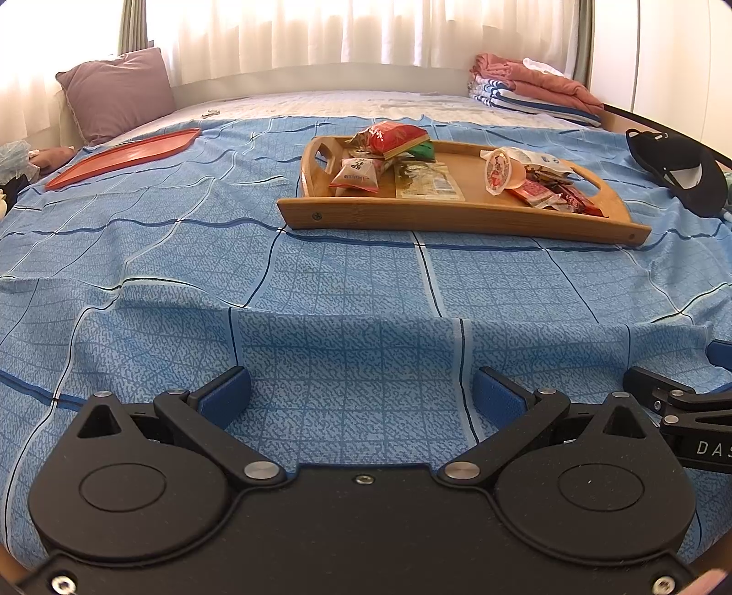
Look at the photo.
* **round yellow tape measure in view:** false
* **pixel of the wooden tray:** column 457, row 214
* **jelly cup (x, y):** column 501, row 169
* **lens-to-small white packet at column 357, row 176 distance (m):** 0.307
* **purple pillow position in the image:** column 119, row 93
